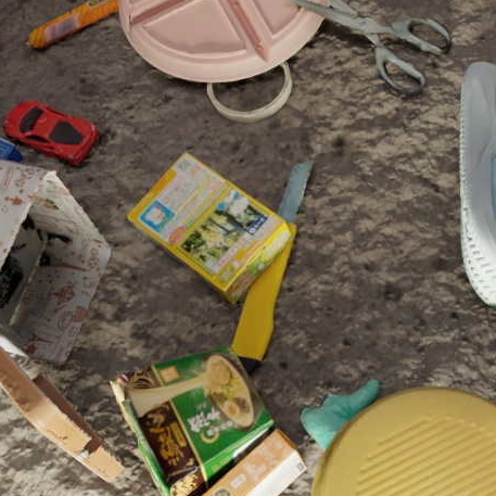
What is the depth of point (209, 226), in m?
0.913
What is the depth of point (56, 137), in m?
1.002
